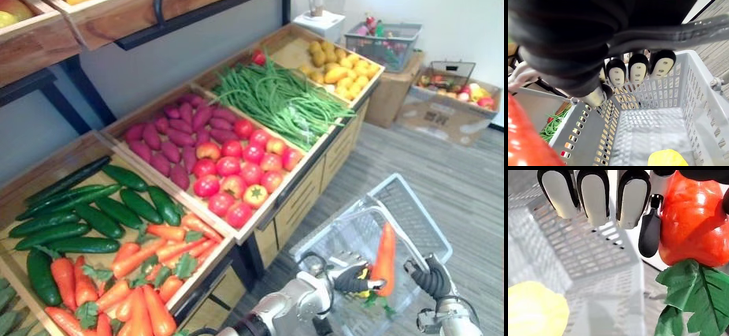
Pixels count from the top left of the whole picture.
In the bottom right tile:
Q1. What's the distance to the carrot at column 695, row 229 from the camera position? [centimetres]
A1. I'd say 10.7 cm.

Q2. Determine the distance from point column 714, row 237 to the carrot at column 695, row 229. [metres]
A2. Roughly 0.012 m in a straight line.

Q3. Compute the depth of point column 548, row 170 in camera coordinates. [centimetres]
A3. Roughly 8.1 cm.

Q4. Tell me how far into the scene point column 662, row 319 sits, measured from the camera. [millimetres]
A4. About 137 mm from the camera.

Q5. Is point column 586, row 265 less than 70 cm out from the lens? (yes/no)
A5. yes

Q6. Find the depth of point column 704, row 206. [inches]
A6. 4.2 in or so.

